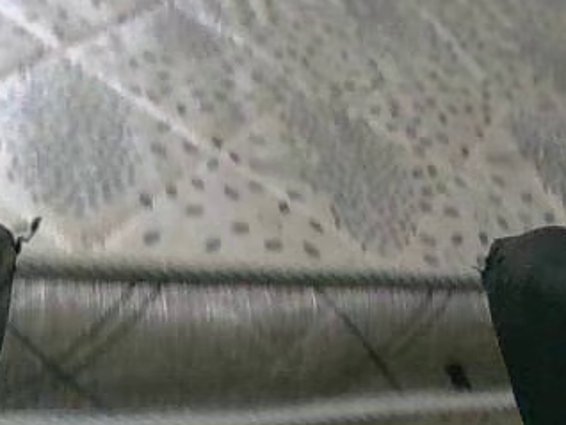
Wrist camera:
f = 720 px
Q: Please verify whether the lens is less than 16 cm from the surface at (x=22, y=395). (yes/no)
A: no
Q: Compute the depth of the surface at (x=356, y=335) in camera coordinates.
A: 32.8 cm
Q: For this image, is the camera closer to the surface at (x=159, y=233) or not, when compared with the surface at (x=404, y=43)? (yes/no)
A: yes
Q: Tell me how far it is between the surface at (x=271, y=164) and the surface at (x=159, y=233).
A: 8.1 cm
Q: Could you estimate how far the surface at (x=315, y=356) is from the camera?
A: 32.2 cm
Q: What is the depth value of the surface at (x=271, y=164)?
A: 36.2 cm
